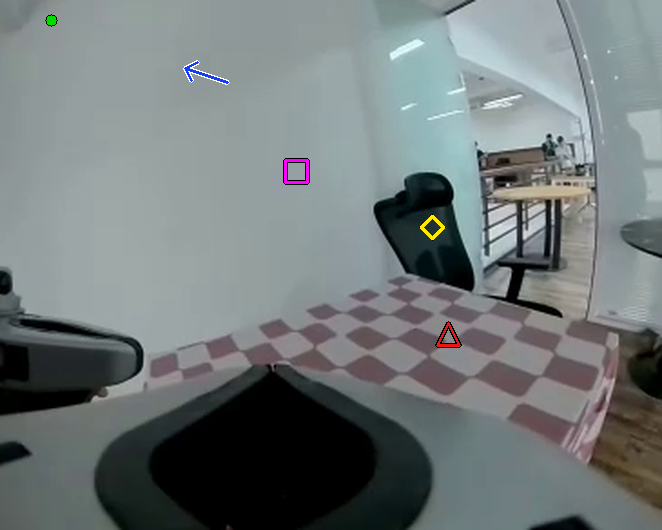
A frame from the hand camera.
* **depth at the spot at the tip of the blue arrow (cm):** 85.7
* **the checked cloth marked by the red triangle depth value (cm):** 57.1
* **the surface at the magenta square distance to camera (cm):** 124.9
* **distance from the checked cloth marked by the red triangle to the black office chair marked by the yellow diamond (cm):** 86.0
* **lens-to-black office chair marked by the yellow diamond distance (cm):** 132.9
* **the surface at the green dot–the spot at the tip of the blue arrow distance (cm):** 65.8
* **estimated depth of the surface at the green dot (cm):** 46.7
